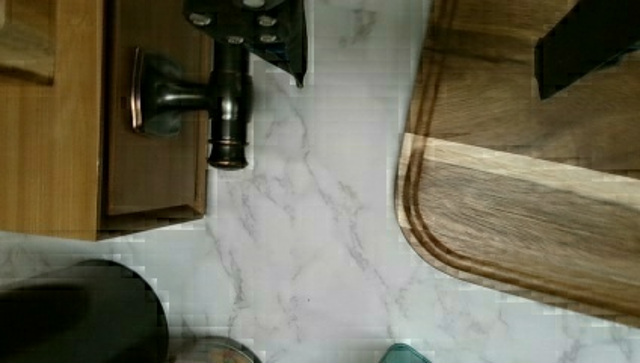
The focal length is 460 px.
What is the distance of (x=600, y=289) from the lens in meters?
0.303

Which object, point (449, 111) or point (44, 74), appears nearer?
point (44, 74)

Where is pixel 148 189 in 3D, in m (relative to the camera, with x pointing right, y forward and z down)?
(-0.111, 0.290, 0.008)

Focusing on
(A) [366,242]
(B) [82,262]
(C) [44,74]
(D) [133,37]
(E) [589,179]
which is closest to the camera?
(C) [44,74]

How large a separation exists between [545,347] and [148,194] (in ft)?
0.934

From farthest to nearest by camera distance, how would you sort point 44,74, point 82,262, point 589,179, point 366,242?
1. point 82,262
2. point 366,242
3. point 589,179
4. point 44,74

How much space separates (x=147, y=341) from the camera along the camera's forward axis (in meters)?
0.347

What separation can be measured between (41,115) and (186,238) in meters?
0.156

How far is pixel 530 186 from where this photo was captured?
12.08 inches

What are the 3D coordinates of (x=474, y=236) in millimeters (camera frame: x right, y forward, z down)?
(100, 316, 41)

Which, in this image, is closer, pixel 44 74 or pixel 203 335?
pixel 44 74

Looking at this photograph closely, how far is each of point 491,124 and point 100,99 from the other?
0.776 feet

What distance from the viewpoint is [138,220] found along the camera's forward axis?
11.05 inches

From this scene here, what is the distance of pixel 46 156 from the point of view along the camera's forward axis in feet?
0.814

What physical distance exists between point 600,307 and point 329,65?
0.808ft

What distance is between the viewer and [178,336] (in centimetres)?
37.8

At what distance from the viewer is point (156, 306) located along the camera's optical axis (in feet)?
1.221

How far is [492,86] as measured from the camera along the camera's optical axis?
31.0 cm

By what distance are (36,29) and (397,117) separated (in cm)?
22.4

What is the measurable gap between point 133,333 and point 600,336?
0.323 m

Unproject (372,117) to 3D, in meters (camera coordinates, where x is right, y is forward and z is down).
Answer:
(0.033, 0.340, -0.043)

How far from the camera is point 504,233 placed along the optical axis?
12.28 inches

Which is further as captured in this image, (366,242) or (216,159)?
(366,242)
